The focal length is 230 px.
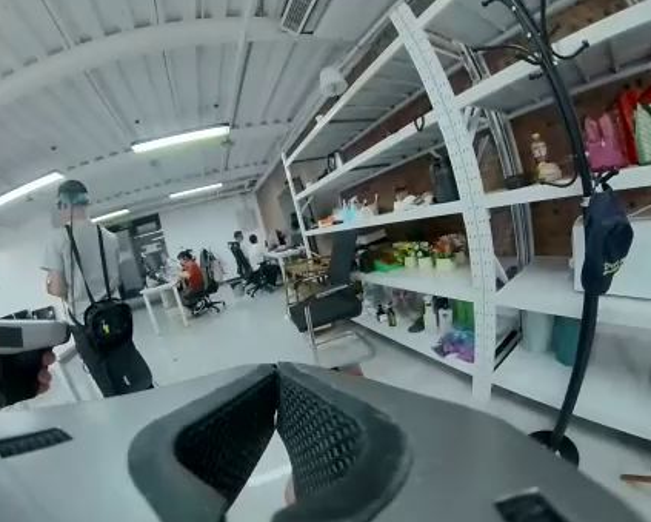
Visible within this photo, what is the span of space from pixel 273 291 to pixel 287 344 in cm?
236.4

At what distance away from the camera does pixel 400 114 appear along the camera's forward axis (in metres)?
1.805

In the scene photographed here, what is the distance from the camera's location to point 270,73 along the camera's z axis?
2.210 metres

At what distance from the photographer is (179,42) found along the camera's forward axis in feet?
3.674

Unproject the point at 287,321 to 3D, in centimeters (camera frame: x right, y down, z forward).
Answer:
(-48.4, 78.7, 296.1)

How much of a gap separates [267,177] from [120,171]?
10.691 feet

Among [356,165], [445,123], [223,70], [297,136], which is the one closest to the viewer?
[445,123]

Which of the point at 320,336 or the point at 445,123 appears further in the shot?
the point at 320,336

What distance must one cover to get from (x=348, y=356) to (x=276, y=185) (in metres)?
4.349

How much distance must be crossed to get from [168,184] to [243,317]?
3.710 metres

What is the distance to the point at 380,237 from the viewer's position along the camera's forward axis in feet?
7.852

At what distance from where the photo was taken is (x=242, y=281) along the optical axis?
196.11 inches

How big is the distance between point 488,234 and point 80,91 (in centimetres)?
330.7

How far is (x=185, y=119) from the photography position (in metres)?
2.455

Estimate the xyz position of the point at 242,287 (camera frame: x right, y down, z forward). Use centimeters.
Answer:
(-182.1, 59.9, 491.1)

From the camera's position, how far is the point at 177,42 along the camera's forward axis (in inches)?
43.72

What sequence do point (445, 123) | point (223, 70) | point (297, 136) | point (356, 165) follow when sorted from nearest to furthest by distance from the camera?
point (445, 123), point (356, 165), point (223, 70), point (297, 136)

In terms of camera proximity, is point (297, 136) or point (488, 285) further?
point (297, 136)

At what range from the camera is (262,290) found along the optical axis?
15.935ft

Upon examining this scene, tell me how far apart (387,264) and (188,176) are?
496.0 centimetres

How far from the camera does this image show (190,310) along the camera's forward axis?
3728mm

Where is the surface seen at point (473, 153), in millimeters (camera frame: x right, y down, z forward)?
(651, -443, 898)
